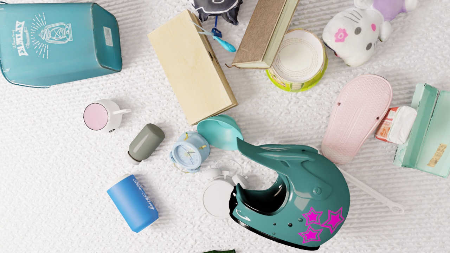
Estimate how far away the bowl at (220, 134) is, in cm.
78.8
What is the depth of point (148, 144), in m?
0.81
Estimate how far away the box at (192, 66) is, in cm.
78.8
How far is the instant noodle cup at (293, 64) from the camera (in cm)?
73.0
